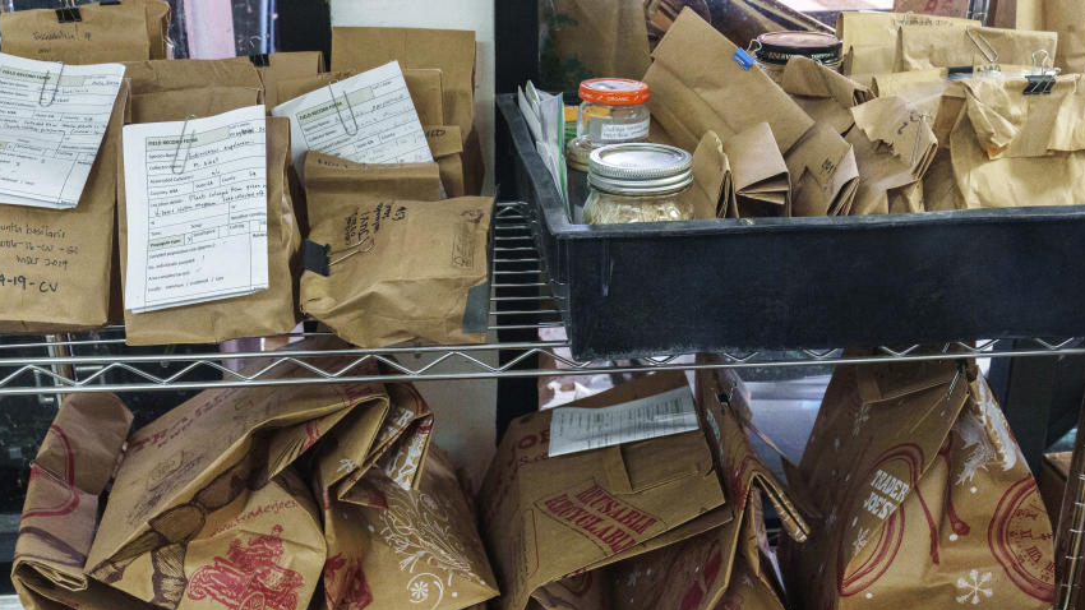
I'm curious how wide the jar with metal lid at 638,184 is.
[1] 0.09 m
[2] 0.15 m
1

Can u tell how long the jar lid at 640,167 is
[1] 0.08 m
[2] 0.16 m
1

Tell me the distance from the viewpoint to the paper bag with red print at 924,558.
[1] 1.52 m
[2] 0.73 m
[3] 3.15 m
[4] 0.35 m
1

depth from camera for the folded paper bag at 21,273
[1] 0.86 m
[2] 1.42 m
2

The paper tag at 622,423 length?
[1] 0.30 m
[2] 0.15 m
2

